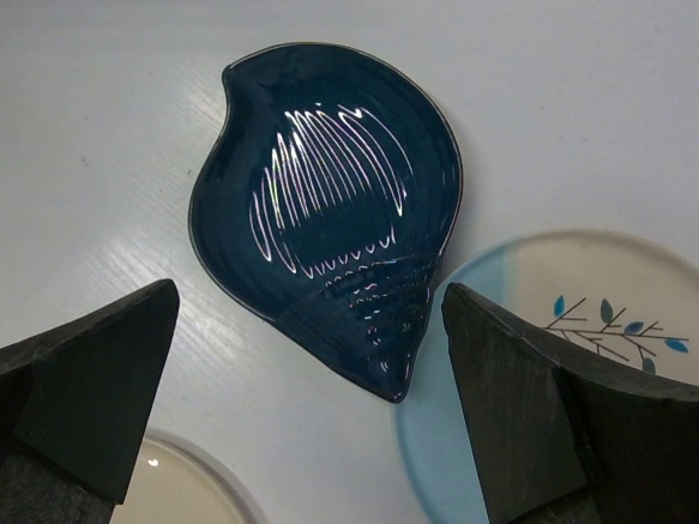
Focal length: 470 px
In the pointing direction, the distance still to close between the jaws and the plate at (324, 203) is 4 inches.
